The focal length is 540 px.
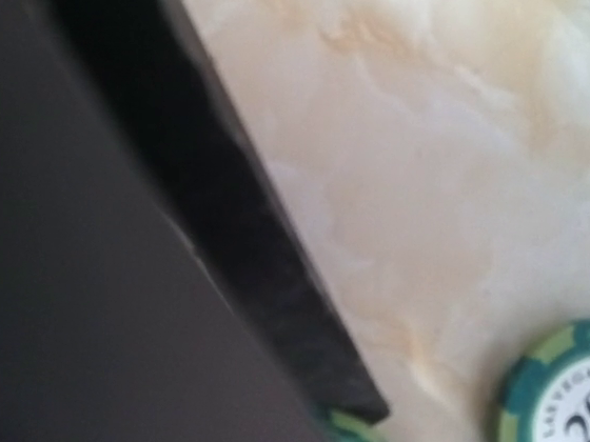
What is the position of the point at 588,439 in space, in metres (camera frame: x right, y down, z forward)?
(0.057, 0.042, 0.092)

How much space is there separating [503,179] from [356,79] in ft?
0.108

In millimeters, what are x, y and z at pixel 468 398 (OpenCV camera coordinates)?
(33, 34, 97)

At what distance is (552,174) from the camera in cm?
9.7

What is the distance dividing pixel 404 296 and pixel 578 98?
0.170 feet

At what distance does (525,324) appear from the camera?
0.319 ft

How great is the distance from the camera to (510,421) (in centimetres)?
9.1

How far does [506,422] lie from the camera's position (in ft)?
0.299

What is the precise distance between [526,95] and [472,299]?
4.0cm

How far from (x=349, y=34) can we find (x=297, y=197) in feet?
0.102

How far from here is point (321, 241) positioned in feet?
0.312

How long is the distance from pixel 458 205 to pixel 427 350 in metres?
0.027

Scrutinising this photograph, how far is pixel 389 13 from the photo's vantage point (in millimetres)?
94

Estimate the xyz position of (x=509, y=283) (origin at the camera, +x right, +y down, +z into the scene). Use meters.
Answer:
(0.040, 0.012, 0.097)

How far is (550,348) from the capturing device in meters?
0.091

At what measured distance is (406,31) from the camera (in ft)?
0.311

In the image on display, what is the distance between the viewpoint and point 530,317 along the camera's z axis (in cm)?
9.7
